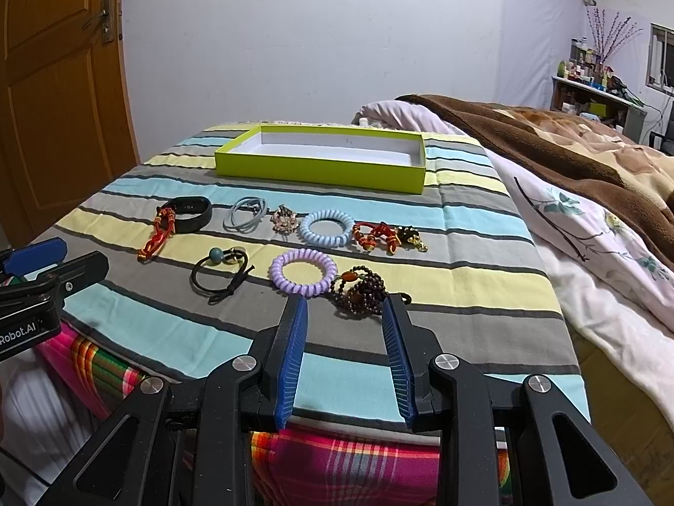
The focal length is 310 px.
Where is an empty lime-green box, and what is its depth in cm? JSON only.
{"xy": [319, 166], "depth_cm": 36.5}
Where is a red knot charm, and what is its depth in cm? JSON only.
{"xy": [377, 235], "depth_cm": 28.0}
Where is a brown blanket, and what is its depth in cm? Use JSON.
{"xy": [598, 159], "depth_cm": 58.5}
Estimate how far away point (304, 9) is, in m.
1.17
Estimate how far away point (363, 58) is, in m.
1.39
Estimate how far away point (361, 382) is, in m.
0.16
